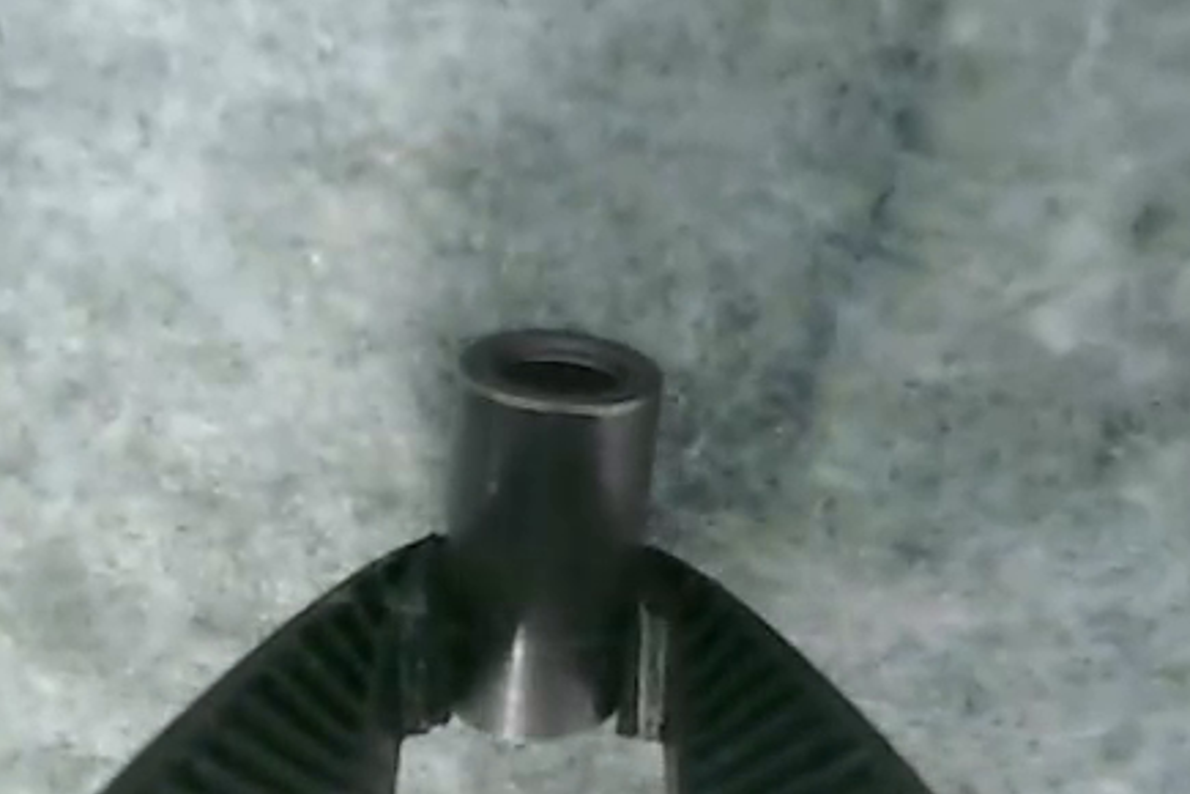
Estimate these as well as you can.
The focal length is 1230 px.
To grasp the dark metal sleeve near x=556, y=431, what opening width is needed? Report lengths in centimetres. 1.8 centimetres
